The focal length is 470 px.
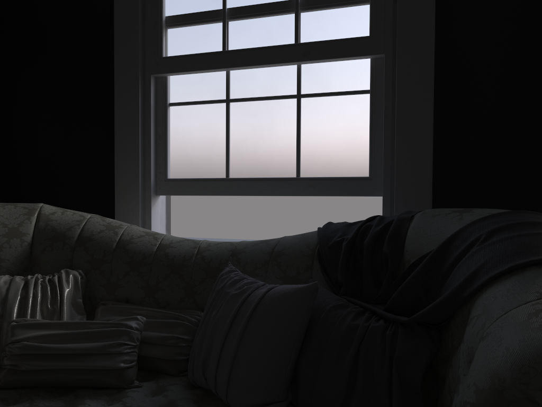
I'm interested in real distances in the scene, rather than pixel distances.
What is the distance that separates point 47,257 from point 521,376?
6.88 feet

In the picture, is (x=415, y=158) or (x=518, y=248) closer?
(x=518, y=248)

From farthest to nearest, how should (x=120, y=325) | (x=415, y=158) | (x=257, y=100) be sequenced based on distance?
(x=257, y=100) > (x=415, y=158) > (x=120, y=325)

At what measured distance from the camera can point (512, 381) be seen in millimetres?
825

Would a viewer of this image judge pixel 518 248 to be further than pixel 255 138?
No

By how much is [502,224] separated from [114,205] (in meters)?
2.39

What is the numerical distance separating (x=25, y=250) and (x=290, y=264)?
1.29 meters

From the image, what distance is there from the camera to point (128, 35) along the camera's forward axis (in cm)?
282

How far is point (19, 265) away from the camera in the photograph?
2242mm

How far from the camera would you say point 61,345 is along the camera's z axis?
1.75 m

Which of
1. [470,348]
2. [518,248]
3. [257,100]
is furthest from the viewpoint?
[257,100]

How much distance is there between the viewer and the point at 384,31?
2375mm

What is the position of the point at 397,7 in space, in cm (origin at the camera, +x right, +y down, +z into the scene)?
(63, -102, 232)

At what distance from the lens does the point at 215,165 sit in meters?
2.78

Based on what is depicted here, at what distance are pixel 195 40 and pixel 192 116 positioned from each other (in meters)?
0.44

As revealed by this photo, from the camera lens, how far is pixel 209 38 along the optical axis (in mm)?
2709

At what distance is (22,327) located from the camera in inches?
71.9

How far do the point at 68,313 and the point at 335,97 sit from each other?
170cm

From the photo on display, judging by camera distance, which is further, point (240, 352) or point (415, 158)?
point (415, 158)

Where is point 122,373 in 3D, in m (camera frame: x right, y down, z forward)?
(-0.55, 0.60, 1.74)

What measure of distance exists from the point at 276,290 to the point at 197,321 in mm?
483

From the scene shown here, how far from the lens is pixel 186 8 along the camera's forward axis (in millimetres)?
2750

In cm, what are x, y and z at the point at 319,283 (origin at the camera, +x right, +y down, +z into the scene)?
(20, 28, 188)
